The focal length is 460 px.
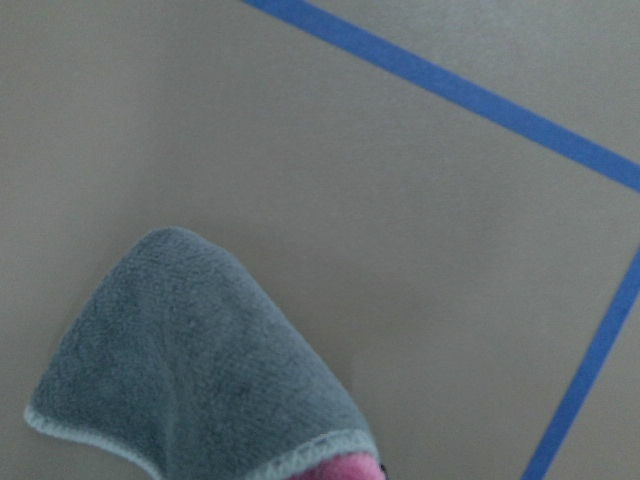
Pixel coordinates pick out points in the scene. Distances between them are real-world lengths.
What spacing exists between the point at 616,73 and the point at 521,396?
142mm

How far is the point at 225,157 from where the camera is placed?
18.1 cm

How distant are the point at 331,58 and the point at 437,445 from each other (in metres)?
0.17

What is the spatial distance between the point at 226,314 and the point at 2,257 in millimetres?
102

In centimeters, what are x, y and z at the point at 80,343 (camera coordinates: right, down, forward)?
(-9.0, 3.9, 17.2)

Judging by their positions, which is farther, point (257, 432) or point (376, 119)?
point (376, 119)

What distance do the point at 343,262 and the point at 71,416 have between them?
120 mm

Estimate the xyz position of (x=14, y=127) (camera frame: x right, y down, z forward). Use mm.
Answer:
(-116, -42, 174)

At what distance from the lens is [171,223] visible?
0.18 m

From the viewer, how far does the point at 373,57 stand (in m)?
0.18

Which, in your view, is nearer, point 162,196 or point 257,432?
point 257,432

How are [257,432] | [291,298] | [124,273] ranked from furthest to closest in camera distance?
[291,298] > [124,273] > [257,432]

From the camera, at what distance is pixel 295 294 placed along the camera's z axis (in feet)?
0.62

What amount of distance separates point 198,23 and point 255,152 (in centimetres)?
5.2

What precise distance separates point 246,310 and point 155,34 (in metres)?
0.11

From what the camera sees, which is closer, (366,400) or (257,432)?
(257,432)

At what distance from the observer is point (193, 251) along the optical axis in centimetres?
16.8

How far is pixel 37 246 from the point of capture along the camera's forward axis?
0.592 feet

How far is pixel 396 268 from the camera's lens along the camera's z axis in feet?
0.63

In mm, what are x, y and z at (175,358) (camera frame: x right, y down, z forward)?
(-46, 38, 146)

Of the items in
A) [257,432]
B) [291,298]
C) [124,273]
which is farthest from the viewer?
[291,298]

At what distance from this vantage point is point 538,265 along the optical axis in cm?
19.6

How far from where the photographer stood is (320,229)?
18.7 cm
